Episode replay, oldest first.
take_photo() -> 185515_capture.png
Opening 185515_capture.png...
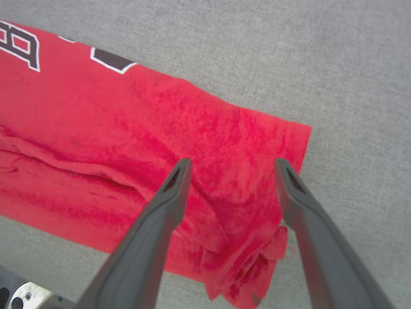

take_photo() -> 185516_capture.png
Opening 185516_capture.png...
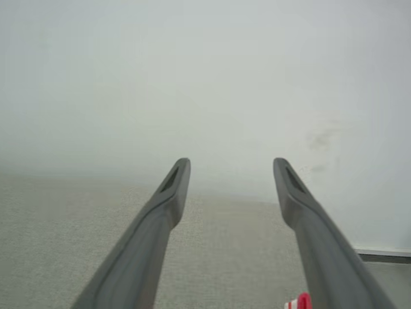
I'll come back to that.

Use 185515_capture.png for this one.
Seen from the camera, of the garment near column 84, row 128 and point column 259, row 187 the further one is the garment near column 84, row 128.
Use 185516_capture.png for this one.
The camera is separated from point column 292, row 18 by 17 inches.
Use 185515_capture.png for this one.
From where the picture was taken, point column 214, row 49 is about 7 inches away.
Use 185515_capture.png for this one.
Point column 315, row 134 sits 6 inches from the camera.
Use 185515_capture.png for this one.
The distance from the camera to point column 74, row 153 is 7 inches.
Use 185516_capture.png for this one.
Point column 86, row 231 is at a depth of 13 inches.
